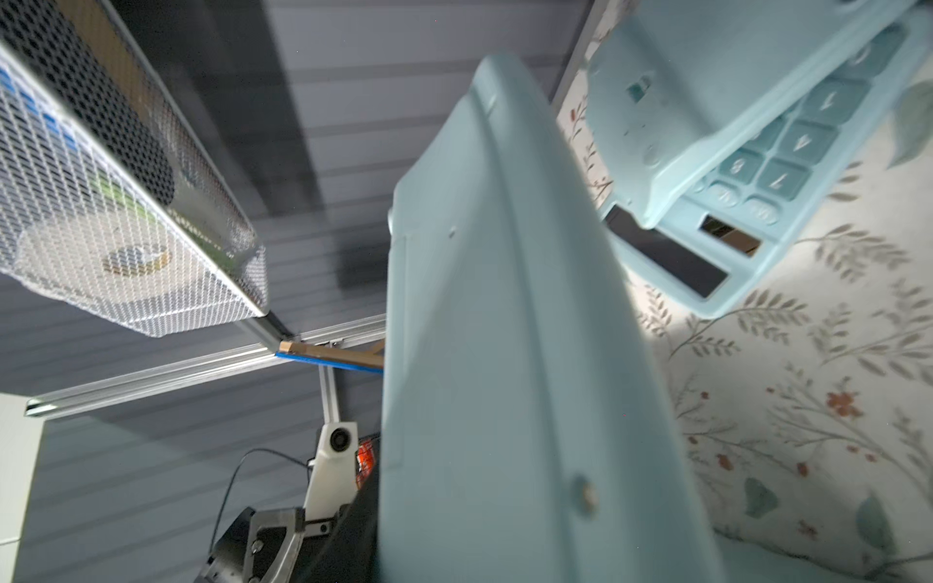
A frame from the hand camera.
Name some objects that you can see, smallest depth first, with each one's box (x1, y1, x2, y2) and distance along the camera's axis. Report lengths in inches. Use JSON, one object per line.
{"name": "light blue calculator", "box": [587, 0, 933, 317], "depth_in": 6.8}
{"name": "white metal mesh basket", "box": [0, 0, 268, 336], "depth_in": 7.9}
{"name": "white tape roll", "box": [14, 208, 206, 304], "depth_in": 9.5}

